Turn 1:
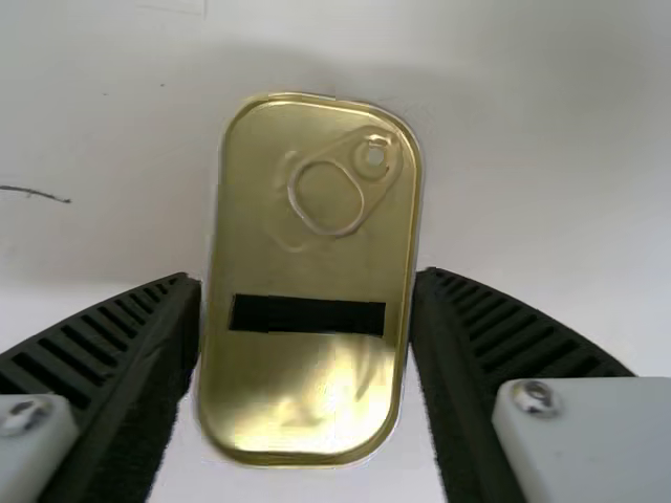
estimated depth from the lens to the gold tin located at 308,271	11.3 cm.
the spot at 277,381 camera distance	11.1 cm.
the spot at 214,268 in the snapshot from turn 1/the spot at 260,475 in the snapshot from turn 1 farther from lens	The spot at 260,475 in the snapshot from turn 1.
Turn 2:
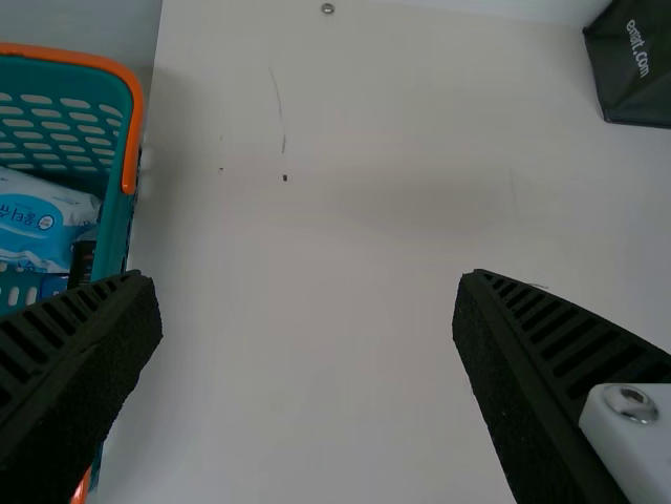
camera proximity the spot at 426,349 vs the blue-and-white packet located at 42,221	The spot at 426,349.
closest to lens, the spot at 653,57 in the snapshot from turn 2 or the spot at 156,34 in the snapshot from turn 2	The spot at 653,57 in the snapshot from turn 2.
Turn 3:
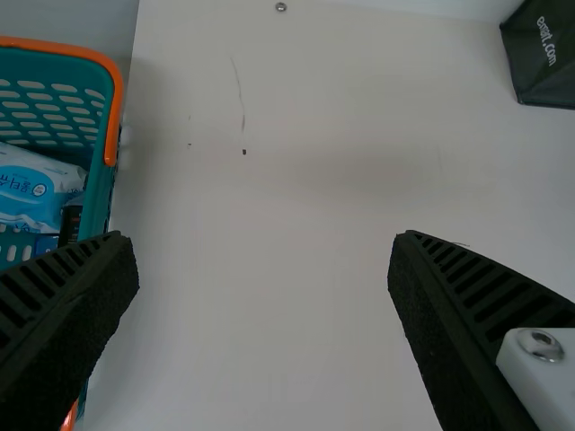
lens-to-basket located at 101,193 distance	29.4 cm.
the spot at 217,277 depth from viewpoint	33.5 cm.
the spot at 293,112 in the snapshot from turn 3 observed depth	40.1 cm.
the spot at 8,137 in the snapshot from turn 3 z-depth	44.8 cm.
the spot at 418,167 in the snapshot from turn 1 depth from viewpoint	11.6 cm.
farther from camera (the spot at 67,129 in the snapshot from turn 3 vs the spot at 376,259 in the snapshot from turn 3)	The spot at 67,129 in the snapshot from turn 3.
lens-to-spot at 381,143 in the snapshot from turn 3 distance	40.6 cm.
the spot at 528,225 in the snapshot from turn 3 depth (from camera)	40.0 cm.
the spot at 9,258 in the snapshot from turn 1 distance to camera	13.1 cm.
